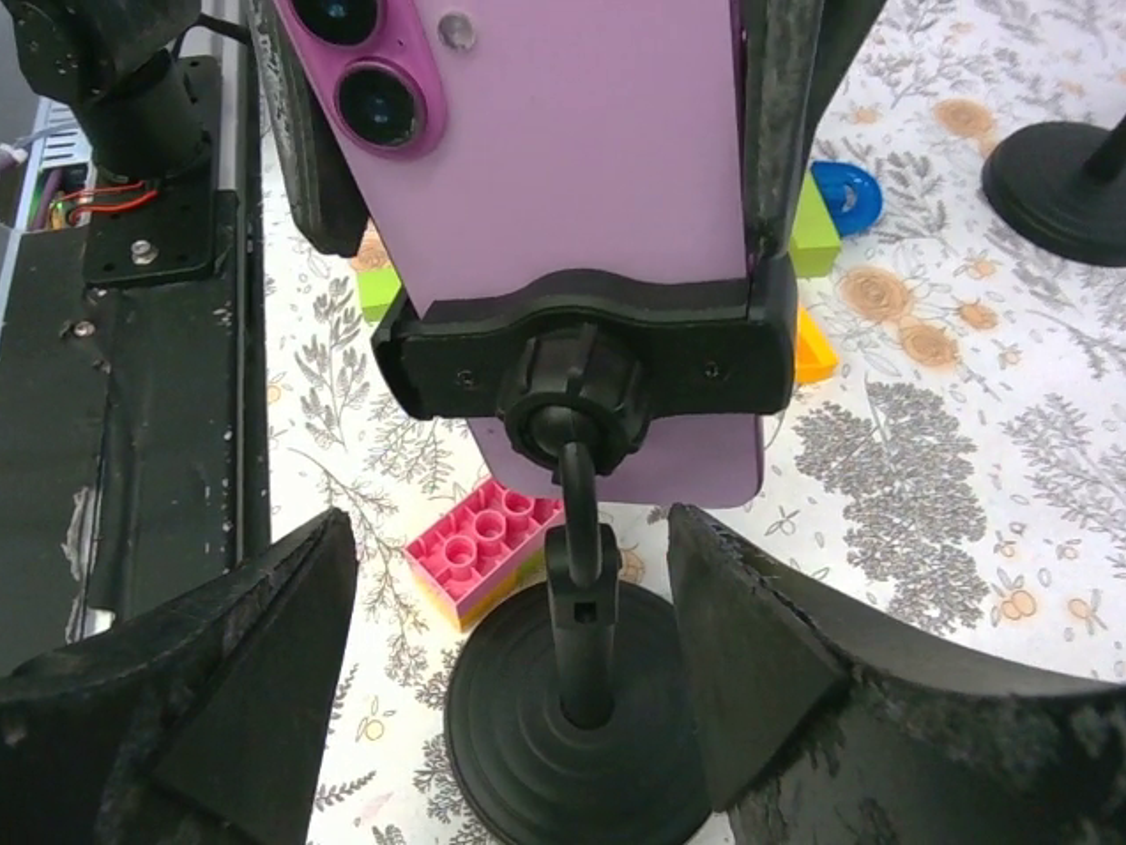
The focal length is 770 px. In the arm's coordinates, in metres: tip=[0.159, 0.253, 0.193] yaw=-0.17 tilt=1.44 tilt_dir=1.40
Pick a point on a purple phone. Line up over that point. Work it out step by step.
Purple phone: at (573, 156)
Going straight down, the gripper lands at: (514, 717)
Error right in the picture ≈ 0.010 m
Error up in the picture ≈ 0.041 m
Picture right, in the arm's axes = (cos(yaw), sin(yaw)) = (cos(-0.17), sin(-0.17)) = (0.986, -0.169)
Picture up, in the arm's axes = (-sin(yaw), cos(yaw)) = (0.169, 0.986)
Move = error right * picture right + error up * picture up = 0.010 * (0.986, -0.169) + 0.041 * (0.169, 0.986) = (0.017, 0.039) m
Target = tip + move = (0.159, 0.253) + (0.017, 0.039) = (0.176, 0.292) m
Length of the move = sqrt(0.017^2 + 0.039^2) = 0.043 m
Already lined up (within 0.02 m)? 0.043 >= 0.02, so no
